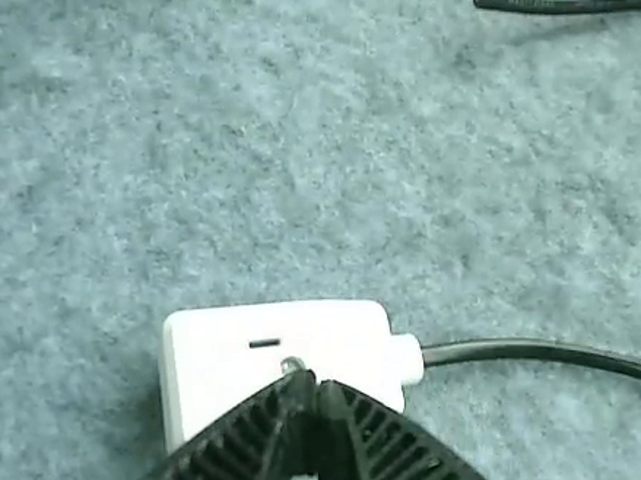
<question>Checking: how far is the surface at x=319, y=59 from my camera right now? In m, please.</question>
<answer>~0.195 m</answer>
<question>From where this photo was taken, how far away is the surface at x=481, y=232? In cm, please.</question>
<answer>~17.7 cm</answer>
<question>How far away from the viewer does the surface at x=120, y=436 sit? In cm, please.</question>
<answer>~14.4 cm</answer>
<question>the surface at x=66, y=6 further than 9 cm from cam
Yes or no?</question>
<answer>yes</answer>
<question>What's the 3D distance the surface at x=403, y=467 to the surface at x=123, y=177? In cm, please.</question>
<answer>~10.8 cm</answer>
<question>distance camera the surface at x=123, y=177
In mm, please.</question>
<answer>~171 mm</answer>
